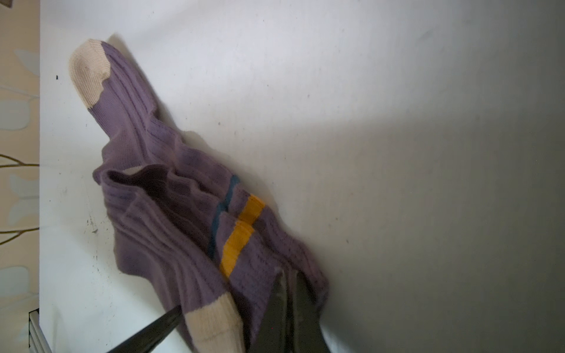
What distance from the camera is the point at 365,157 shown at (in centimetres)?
8.3

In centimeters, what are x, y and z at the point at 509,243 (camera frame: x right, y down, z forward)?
(6.9, 2.1, 6.2)

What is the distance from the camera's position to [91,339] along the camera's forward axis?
25.1 centimetres

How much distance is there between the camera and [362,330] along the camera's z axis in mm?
86

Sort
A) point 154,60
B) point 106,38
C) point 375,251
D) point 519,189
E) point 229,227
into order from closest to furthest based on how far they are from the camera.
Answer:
1. point 519,189
2. point 375,251
3. point 229,227
4. point 154,60
5. point 106,38

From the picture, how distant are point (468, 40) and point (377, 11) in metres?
0.034

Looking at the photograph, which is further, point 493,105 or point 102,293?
point 102,293

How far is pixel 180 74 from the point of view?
144 mm

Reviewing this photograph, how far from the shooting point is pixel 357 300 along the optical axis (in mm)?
87

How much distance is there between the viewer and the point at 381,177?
3.16 inches

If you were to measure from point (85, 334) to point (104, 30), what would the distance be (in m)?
0.357

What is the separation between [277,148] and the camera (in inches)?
4.10

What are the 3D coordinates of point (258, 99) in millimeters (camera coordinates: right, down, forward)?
(-17, -37, 109)

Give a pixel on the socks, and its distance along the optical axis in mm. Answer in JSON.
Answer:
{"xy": [146, 138], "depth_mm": 159}

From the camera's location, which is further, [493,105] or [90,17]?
[90,17]

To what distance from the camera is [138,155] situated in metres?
0.170

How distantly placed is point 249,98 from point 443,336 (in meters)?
0.129
